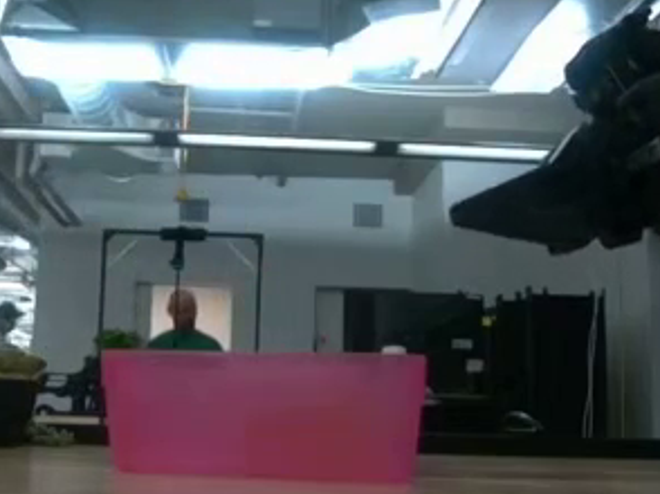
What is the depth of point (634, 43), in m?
0.369
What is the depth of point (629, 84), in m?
0.383
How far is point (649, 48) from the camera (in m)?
0.365
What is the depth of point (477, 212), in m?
0.406
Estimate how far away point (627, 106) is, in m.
0.339
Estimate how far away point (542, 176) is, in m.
0.393
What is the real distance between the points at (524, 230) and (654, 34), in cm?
11.1
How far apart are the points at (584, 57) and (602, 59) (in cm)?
2.2
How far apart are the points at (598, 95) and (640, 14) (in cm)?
5.0
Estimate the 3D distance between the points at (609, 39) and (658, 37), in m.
0.026
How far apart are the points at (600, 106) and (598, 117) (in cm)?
1.0
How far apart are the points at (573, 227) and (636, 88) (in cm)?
8.1
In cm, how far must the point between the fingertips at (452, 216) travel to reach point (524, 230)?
4.0
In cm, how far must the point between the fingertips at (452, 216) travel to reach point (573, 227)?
6.4
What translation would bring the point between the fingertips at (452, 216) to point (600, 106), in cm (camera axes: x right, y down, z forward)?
8.6, -6.3, 0.3
